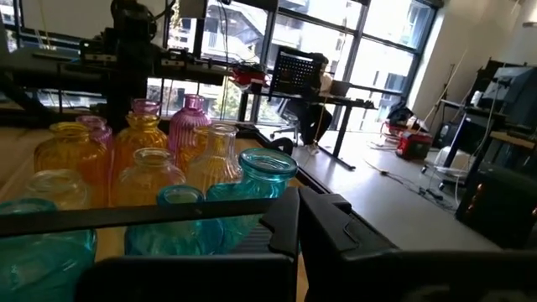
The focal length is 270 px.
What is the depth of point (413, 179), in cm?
340.7
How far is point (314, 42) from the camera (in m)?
4.076
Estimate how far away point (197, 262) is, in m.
0.035
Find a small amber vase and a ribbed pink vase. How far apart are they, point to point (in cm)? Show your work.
Small amber vase: pixel (71, 152), depth ≈ 26.4 cm
Ribbed pink vase: pixel (144, 106), depth ≈ 37.3 cm
Gap in the image plane ≈ 6.6 cm
Depth gap = 37.3 - 26.4 = 10.9 cm
Distance = sqrt(gap in the image plane^2 + depth gap^2) = sqrt(6.6^2 + 10.9^2) = 12.7 cm
